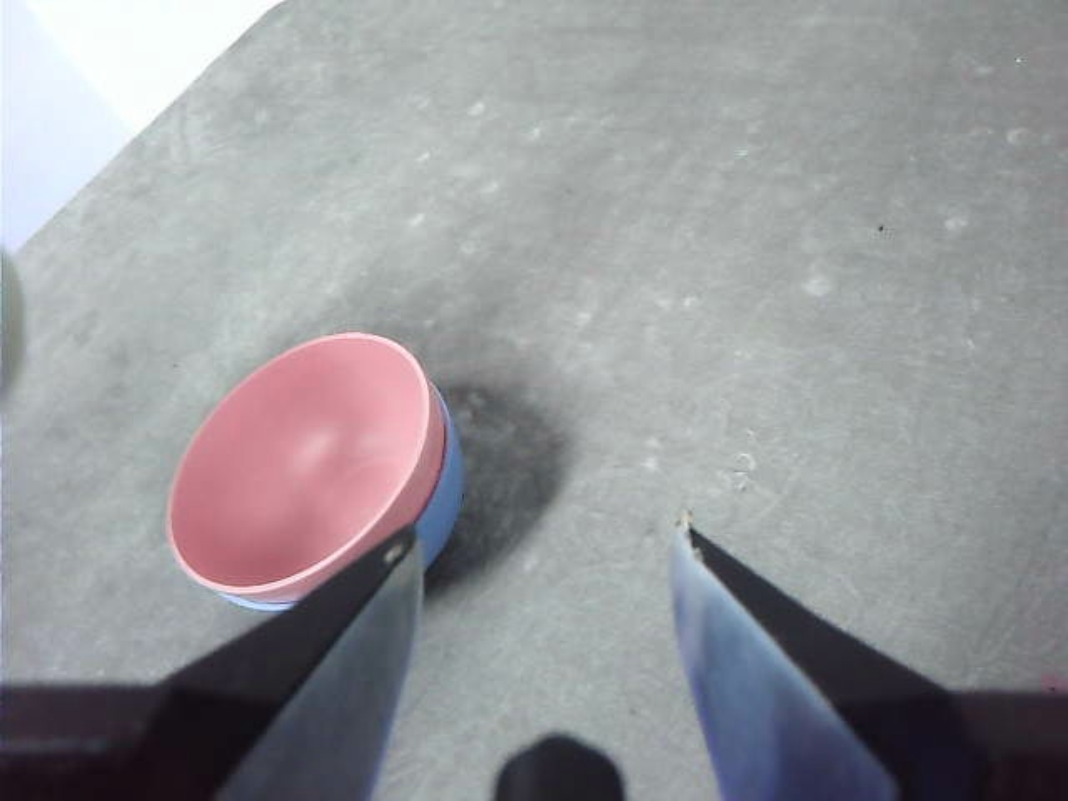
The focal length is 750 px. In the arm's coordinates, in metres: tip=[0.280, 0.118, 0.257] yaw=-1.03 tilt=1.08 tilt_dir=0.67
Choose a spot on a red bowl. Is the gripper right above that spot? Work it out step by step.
Red bowl: pixel (309, 459)
Where the gripper would land: below the picture
Gap right in the picture ≈ -0.197 m
Gap up in the picture ≈ 0.194 m
Picture right, in the arm's axes = (cos(yaw), sin(yaw)) = (cos(-1.03), sin(-1.03)) = (0.515, -0.857)
Picture up, in the arm's axes = (-sin(yaw), cos(yaw)) = (0.857, 0.515)
Move = gap right × picture right + gap up × picture up = -0.197 × (0.515, -0.857) + 0.194 × (0.857, 0.515) = (0.065, 0.269) m
Goal = tip + move = (0.280, 0.118) + (0.065, 0.269) = (0.345, 0.387) m
Distance to move = √(0.065² + 0.269²) = 0.277 m
Lined up (within 0.02 m)? 0.277 ≥ 0.02, so no
